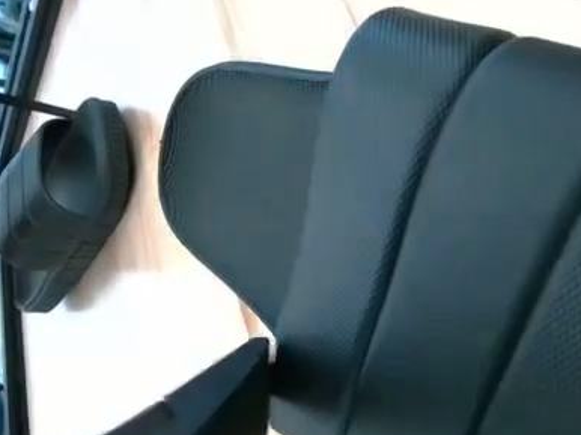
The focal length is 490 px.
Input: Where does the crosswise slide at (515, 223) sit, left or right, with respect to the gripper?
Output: Right.
